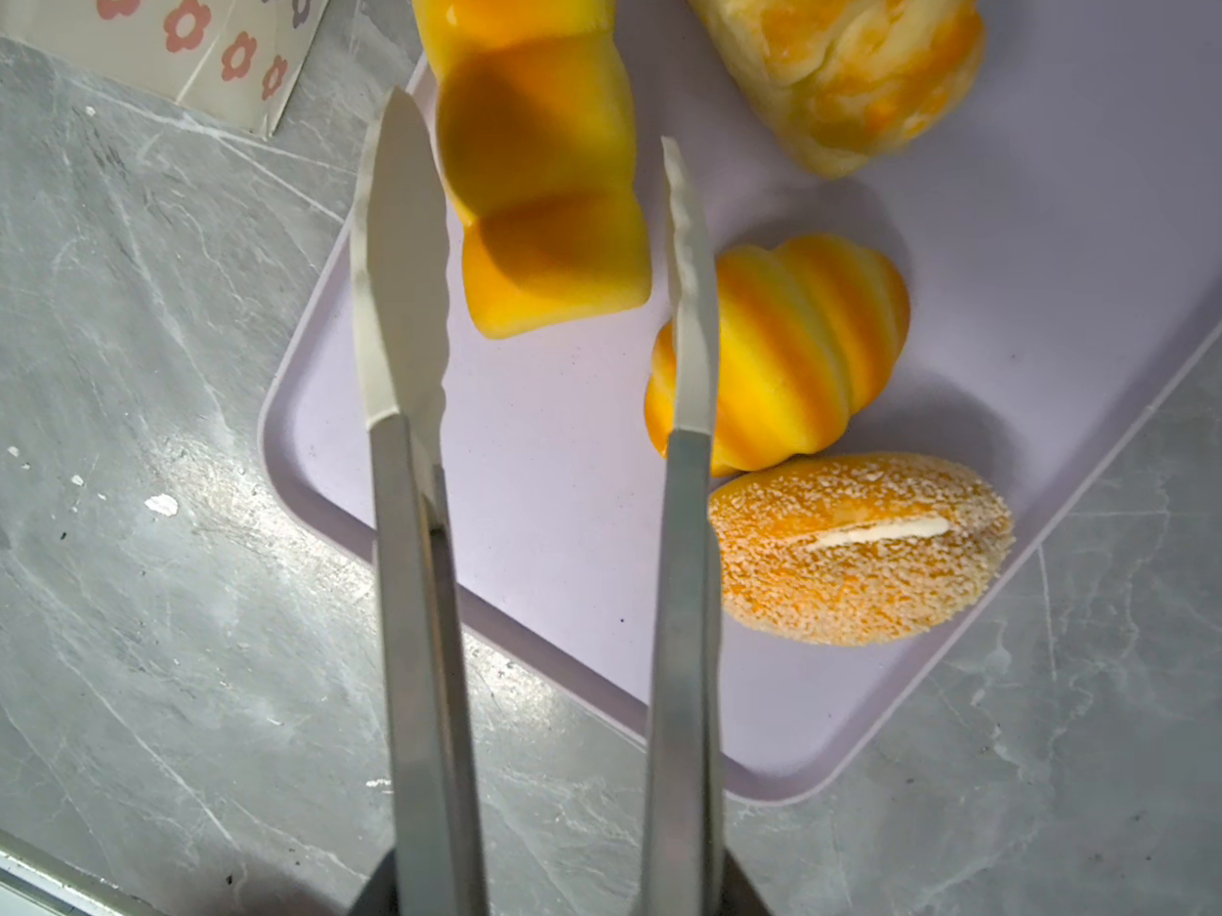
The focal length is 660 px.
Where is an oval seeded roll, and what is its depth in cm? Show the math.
Location: (863, 546)
Endpoints: (857, 455), (869, 644)
Size in the image = sqrt((869 - 857)**2 + (644 - 455)**2) = 189 px
Physical size ~ 5.8 cm
Depth = focal length * physical size / size in the image = 660 * 5.8 / 189 = 20.3 cm
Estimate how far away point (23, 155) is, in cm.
24.0
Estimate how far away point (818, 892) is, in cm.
30.6
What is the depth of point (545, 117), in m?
0.16
